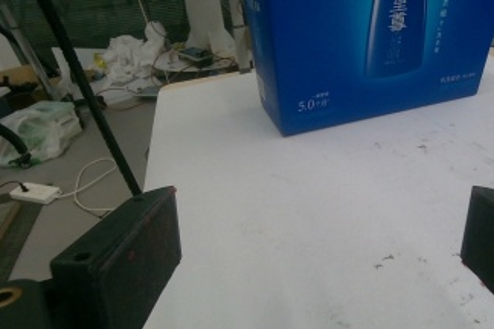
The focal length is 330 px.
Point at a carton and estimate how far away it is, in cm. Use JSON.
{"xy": [372, 61], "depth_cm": 37.0}
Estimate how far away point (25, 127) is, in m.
2.04
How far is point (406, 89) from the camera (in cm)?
40.1
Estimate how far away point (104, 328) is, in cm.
6.4
